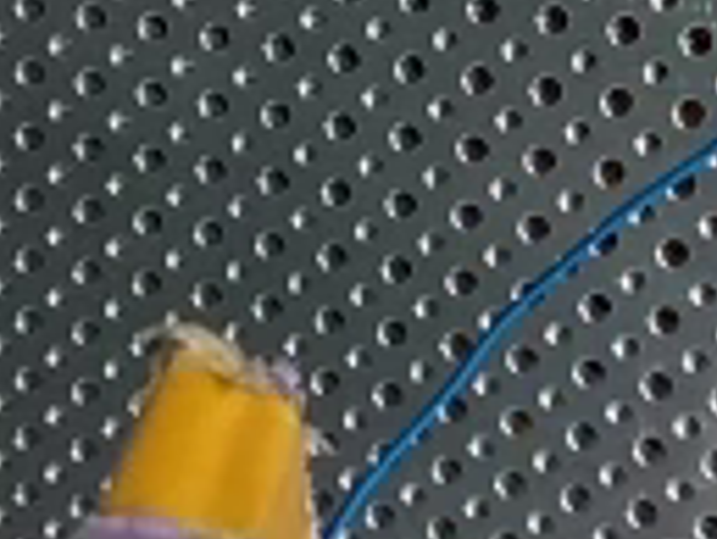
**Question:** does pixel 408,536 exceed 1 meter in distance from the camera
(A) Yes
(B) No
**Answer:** B

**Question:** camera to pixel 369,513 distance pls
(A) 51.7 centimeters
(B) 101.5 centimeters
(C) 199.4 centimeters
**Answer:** A

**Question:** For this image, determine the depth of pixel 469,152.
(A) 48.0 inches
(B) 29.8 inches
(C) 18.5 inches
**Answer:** C

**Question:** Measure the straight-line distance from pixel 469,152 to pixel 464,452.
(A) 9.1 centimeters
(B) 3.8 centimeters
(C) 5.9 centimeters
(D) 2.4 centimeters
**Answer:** A

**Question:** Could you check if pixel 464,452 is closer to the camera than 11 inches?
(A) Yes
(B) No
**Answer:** B

